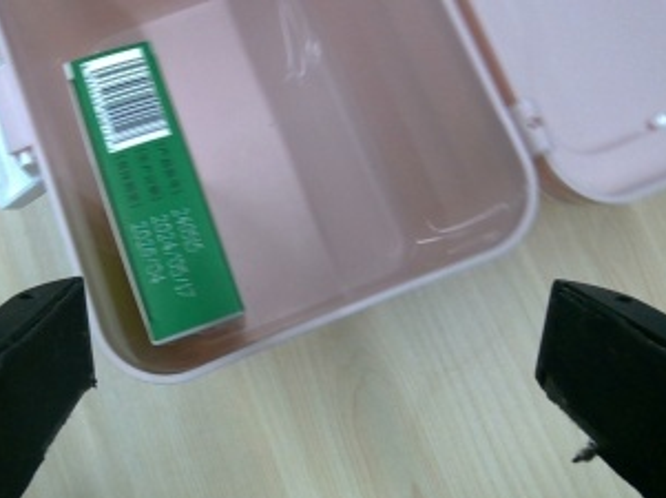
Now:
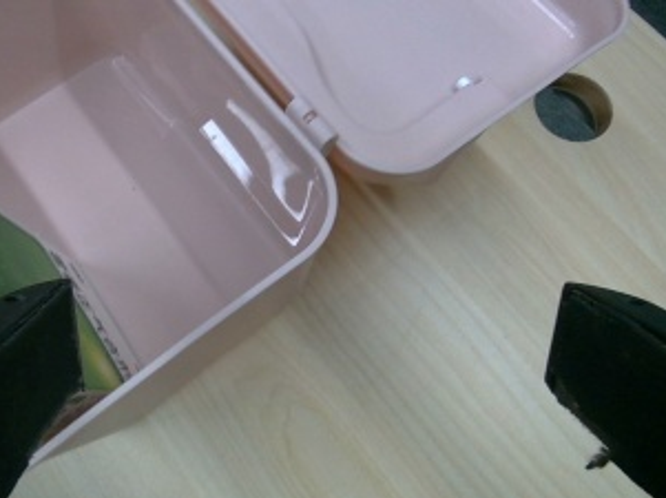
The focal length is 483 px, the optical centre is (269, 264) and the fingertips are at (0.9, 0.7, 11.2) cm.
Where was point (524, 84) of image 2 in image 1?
out of view
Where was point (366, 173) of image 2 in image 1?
[556, 189]
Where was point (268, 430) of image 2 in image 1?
[341, 388]
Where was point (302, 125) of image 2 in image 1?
[522, 128]
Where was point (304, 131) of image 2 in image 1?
[521, 135]
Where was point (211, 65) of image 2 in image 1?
[432, 37]
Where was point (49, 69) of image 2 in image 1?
out of view
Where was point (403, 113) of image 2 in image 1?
[596, 136]
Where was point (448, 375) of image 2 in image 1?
[518, 385]
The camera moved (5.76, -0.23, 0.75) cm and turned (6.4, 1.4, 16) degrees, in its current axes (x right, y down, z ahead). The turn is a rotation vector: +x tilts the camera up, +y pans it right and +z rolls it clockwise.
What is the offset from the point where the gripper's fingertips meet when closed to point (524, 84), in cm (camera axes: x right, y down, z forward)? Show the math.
Match in image 1: out of view, so can't triangulate
Estimated depth ≈ 20.2 cm
Right of the camera ≈ 10.8 cm
Down from the camera ≈ -7.6 cm
From the fingertips = (right, down, depth) - fingertips = (10.8, -7.6, 20.2) - (0.9, 0.7, 11.2) = (9.9, -8.3, 9.0) cm
Between the fingers? no
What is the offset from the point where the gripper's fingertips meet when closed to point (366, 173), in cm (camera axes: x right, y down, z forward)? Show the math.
Match in image 1: (556, 189)
Lens distortion: small
With the camera's turn undone = (556, 189) rotated by (-6.4, -1.4, -16) degrees = (512, 172)
Disparity in x = 512 - 366 = 146 px
Pixels from centre = 512 - 269 = 243 px
Depth = (focal length · move right - pixels from centre · move ahead) / disparity = (483 · 5.76 - 243 · 0.75) / 146 = (2782.08 - 182.25) / 146 = 2599.83 / 146 = 17.8 cm
Right of the camera = (x - centre x) · depth / focal length = (366 - 269) · 17.8 / 483 = 3.6 cm
Down from the camera = (y - centre y) · depth / focal length = (173 - 264) · 17.8 / 483 = -3.4 cm
From the fingertips = (right, down, depth) - fingertips = (3.6, -3.4, 17.8) - (0.9, 0.7, 11.2) = (2.7, -4.1, 6.6) cm
Between the fingers? no
